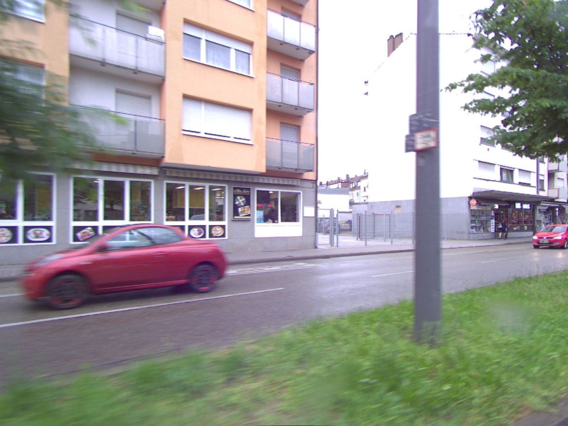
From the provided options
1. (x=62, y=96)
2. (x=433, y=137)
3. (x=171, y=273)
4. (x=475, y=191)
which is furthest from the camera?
(x=475, y=191)

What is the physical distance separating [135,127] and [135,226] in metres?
3.71

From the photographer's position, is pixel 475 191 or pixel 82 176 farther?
pixel 475 191

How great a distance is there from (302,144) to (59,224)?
11.1 meters

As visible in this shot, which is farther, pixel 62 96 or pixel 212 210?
pixel 212 210

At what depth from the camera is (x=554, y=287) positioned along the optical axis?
21.5 feet

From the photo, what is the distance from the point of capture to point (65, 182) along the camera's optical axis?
2713 millimetres

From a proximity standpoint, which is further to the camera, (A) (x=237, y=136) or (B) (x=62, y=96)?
(A) (x=237, y=136)

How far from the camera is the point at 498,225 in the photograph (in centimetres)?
2996

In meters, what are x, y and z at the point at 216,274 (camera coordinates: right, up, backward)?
(-1.47, -1.30, -7.65)

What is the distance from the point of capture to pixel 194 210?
21.9 m

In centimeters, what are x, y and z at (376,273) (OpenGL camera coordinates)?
(260, -162, -974)

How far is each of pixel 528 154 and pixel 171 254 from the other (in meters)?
7.89

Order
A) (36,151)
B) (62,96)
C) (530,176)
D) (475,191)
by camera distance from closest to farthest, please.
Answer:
1. (62,96)
2. (36,151)
3. (475,191)
4. (530,176)

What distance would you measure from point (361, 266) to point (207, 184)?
7.91 metres

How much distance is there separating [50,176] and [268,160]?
14.3 meters

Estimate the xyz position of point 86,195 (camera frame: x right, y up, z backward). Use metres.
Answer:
(-1.56, 0.13, -2.82)

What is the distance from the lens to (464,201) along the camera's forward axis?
28.5m

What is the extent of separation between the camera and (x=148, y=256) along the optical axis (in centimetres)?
680

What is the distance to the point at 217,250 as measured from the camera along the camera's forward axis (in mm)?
7614

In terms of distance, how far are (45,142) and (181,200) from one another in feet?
57.3

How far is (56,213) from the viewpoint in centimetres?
1255

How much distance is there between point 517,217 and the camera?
120 feet
